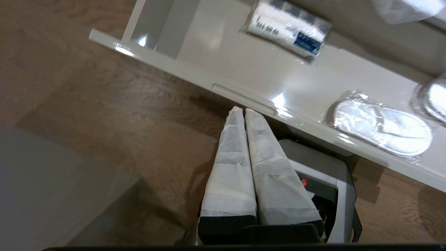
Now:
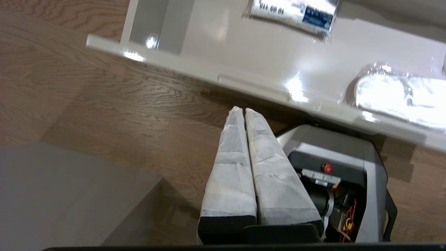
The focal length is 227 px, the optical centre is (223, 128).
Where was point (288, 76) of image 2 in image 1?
[275, 93]
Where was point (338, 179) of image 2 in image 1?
[312, 194]
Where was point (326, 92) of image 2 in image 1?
[308, 111]
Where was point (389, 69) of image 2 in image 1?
[365, 98]
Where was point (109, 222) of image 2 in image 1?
[83, 216]
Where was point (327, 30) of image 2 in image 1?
[314, 55]
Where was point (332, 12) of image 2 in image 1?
[321, 40]
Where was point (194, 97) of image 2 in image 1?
[183, 101]
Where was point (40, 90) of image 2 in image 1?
[24, 74]
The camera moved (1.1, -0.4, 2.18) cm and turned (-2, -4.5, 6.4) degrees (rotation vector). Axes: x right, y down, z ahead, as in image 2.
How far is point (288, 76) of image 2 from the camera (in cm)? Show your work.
In image 1: (275, 93)
Lens distortion: small
Corrected for the turn = (275, 93) rotated by (2, 4.5, -6.4) degrees = (290, 77)
Parallax in x = 290 − 288 = 2 px, too small to triangulate
Depth ≈ 55.6 cm
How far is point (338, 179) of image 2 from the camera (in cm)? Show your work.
In image 1: (312, 194)
Lens distortion: small
Corrected for the turn = (312, 194) rotated by (2, 4.5, -6.4) degrees = (339, 176)
Parallax in y = 176 − 179 = -3 px, too small to triangulate
Depth ≈ 72.5 cm
